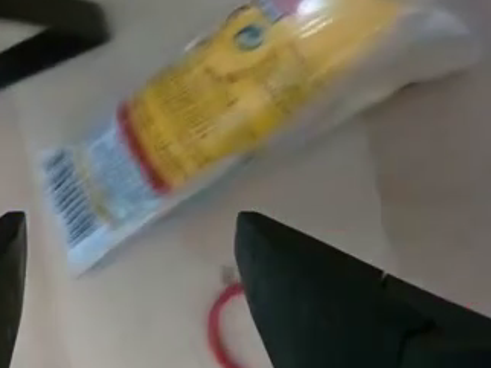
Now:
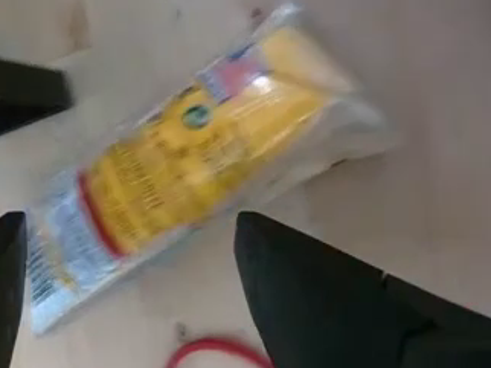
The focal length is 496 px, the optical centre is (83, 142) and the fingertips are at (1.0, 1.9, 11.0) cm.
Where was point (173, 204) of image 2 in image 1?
[222, 133]
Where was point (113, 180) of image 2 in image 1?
[157, 111]
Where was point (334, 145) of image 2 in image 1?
[409, 60]
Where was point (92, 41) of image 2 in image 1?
out of view
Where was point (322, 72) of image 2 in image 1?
out of view
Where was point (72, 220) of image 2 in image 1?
[112, 155]
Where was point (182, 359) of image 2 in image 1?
[227, 302]
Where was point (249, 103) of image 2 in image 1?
[308, 19]
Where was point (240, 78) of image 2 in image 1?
out of view
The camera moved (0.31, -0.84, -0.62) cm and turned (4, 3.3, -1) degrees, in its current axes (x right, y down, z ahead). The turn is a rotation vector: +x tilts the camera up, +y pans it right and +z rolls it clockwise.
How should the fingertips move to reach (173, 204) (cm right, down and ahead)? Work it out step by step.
In image 1: (222, 133)
Lens distortion: small
Corrected for the turn = (222, 133) rotated by (-4, -3.3, 1) degrees = (192, 170)
Shift in y = 170 - 204 = -34 px
Pixels from centre = 170 - 142 = 28 px
Depth = (focal length × move down - pixels from centre × move ahead) / shift = (496 × (-0.84) - 28 × (-0.62)) / (-34) = (-416.64 - (-17.36)) / (-34) = -399.28 / (-34) = 11.7 cm
Right of the camera = (x - centre x) × depth / focal length = (173 - 83) × 11.7 / 496 = 2.1 cm
Down from the camera = (y - centre y) × depth / focal length = (204 - 142) × 11.7 / 496 = 1.5 cm
From the fingertips = (right, down, depth) - fingertips = (2.1, 1.5, 11.7) - (1.0, 1.9, 11.0) = (1.1, -0.4, 0.7) cm
Would closing now pinch that exact spot? maybe
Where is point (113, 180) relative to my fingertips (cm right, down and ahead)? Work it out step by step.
In image 1: (157, 111)
Lens distortion: small
Corrected for the turn = (157, 111) rotated by (-4, -3.3, 1) degrees = (128, 147)
Shift in y = 147 - 180 = -33 px
Pixels from centre = 147 - 142 = 5 px
Depth = (focal length × move down - pixels from centre × move ahead) / shift = (496 × (-0.84) - 5 × (-0.62)) / (-33) = (-416.64 - (-3.1)) / (-33) = -413.54 / (-33) = 12.5 cm
Right of the camera = (x - centre x) × depth / focal length = (113 - 83) × 12.5 / 496 = 0.8 cm
Down from the camera = (y - centre y) × depth / focal length = (180 - 142) × 12.5 / 496 = 1.0 cm
From the fingertips = (right, down, depth) - fingertips = (0.8, 1.0, 12.5) - (1.0, 1.9, 11.0) = (-0.2, -0.9, 1.5) cm
Would closing now pinch that exact spot? no
